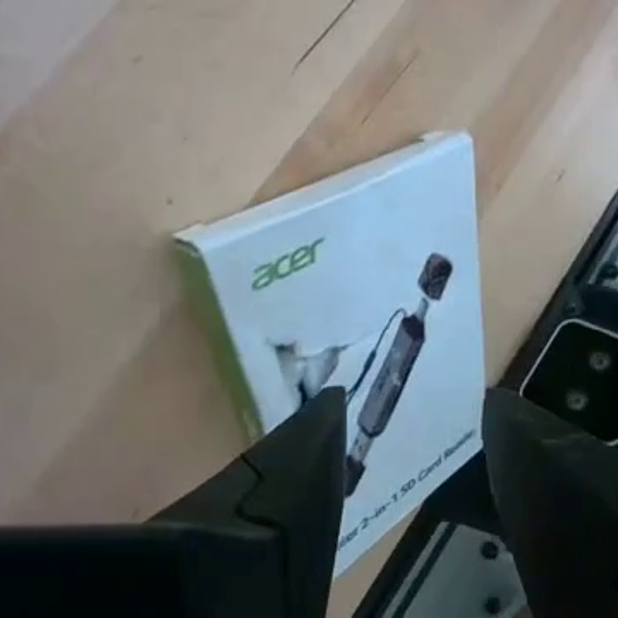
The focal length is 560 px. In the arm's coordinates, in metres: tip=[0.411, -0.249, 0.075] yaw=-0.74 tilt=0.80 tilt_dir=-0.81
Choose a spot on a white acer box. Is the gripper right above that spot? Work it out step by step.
White acer box: pixel (333, 275)
Where the gripper would land: (296, 351)
Gap right in the image: about 0.012 m
Gap up in the image: about 0.016 m
Image right, in the arm's axes = (cos(yaw), sin(yaw)) = (cos(-0.74), sin(-0.74)) = (0.738, -0.674)
Image up, in the arm's axes = (-sin(yaw), cos(yaw)) = (0.674, 0.738)
Move = gap right * image right + gap up * image up = 0.012 * (0.738, -0.674) + 0.016 * (0.674, 0.738) = (0.020, 0.004) m
Goal = tip + move = (0.411, -0.249) + (0.020, 0.004) = (0.431, -0.245) m
Length of the move = sqrt(0.020^2 + 0.004^2) = 0.02040 m
Lined up (within 0.02 m)? 0.02040 >= 0.02, so no
